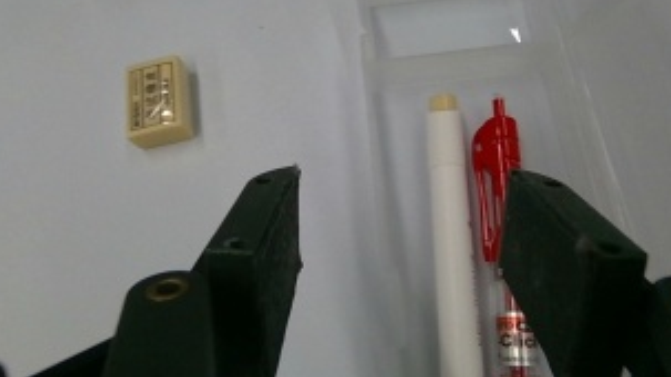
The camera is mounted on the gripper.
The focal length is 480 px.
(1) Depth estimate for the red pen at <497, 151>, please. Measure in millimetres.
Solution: 163
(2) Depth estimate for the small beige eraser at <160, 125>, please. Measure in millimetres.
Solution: 181
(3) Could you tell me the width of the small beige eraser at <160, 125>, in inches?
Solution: 0.9
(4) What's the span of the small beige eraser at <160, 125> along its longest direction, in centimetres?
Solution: 3.4
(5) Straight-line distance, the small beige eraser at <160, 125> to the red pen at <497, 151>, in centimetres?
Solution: 12.3
